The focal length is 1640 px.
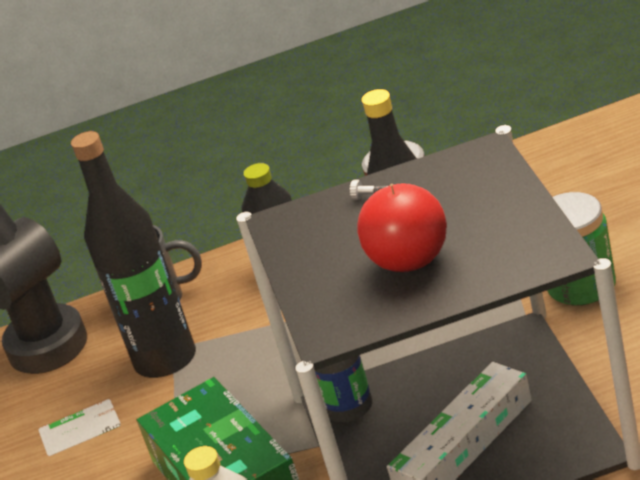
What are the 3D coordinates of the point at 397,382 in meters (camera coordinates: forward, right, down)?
(1.755, 0.083, 0.152)

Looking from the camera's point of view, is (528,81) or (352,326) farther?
(528,81)

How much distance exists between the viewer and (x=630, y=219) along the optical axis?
1.913 meters

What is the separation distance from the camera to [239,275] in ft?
6.576

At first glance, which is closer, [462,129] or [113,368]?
[113,368]

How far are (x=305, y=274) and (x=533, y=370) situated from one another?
0.314 m

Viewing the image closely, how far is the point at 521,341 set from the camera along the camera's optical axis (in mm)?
1763

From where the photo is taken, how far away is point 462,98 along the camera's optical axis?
394.5cm

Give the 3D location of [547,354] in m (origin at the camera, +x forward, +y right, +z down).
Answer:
(1.735, 0.240, 0.121)

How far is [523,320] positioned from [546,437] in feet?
0.631

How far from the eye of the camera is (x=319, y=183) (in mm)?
3782

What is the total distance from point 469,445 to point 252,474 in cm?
21.5

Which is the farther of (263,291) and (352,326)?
(263,291)

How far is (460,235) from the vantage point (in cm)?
153.6

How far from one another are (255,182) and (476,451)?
0.448 metres

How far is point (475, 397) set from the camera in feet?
5.407

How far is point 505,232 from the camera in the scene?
1523mm

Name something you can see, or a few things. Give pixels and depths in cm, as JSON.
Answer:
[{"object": "bolt", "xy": [361, 189], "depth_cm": 161.7}, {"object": "card", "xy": [79, 427], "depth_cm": 183.2}]
